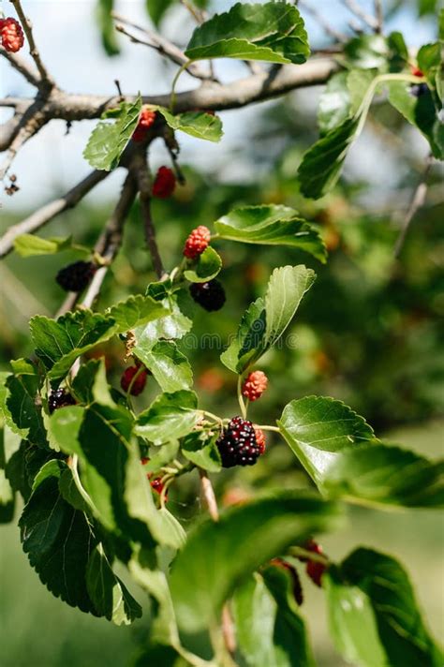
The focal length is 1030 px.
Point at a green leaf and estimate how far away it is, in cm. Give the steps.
Pixel: (238, 551)
Opposite edges: (174, 601), (315, 496)
Size in the image = sqrt((315 - 174)**2 + (601 - 496)**2) = 176 px
Physical size ~ 5.8 cm
Depth = focal length * physical size / size in the image = 1030 * 5.8 / 176 = 33.9 cm
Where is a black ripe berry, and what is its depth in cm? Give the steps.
Pixel: (238, 444)
Opposite edges: (238, 465), (239, 417)
Size in the image = sqrt((239 - 238)**2 + (465 - 417)**2) = 48 px
Physical size ~ 2.0 cm
Depth = focal length * physical size / size in the image = 1030 * 2.0 / 48 = 42.9 cm
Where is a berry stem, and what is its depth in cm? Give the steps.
Pixel: (241, 397)
Opposite edges: (238, 377), (244, 418)
Size in the image = sqrt((244 - 238)**2 + (418 - 377)**2) = 41 px
Physical size ~ 1.8 cm
Depth = focal length * physical size / size in the image = 1030 * 1.8 / 41 = 45.2 cm
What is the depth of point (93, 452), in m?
0.389
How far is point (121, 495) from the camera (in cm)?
38.6
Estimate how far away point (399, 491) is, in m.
0.356
